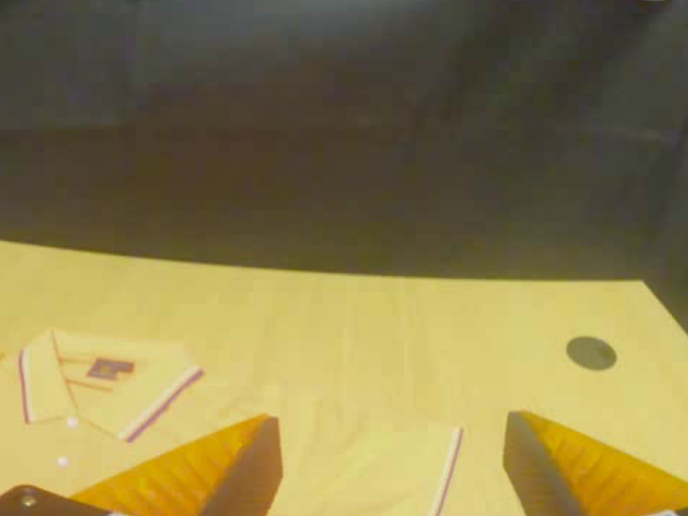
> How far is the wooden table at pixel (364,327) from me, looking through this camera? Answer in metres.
0.457 m
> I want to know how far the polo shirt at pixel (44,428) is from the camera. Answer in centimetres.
29.5 cm
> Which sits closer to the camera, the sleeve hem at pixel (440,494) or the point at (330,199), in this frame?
The sleeve hem at pixel (440,494)
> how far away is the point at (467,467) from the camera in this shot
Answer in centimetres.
30.3 cm
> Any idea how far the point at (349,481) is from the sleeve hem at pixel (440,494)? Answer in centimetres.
6.3 cm
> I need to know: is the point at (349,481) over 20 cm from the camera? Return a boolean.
True
